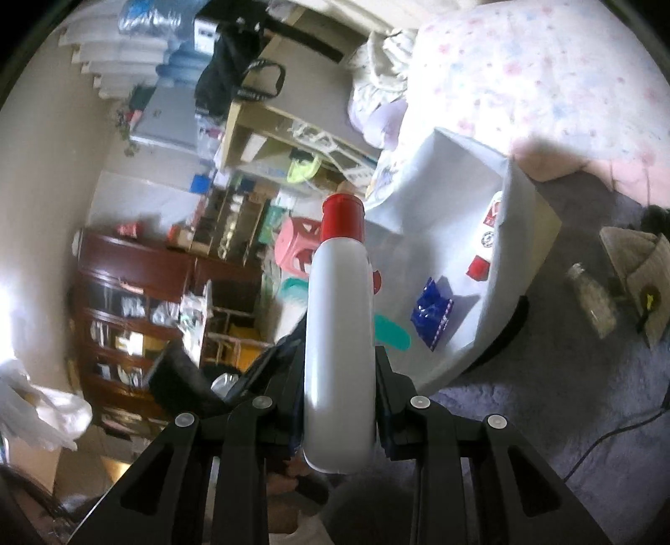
[request] Need depth of the red cap @ (343,218) from the camera.
(A) 12.3 centimeters
(B) 6.9 centimeters
[reply] A
[request] How far from the camera would you say the box @ (440,201) is?
(A) 19.2 centimeters
(B) 8.3 centimeters
(C) 12.6 centimeters
(D) 29.1 centimeters
[reply] D
[request] Does the blue packet @ (431,312) lie farther from the camera than the point at (298,379)?
(A) No
(B) Yes
[reply] B
[request] The point at (494,154) or the point at (256,118), which one's closer?
(A) the point at (494,154)
(B) the point at (256,118)
[reply] A
[request] Which one is farther, camera-wise: the point at (320,261) or the point at (127,223)?
(A) the point at (127,223)
(B) the point at (320,261)
[reply] A
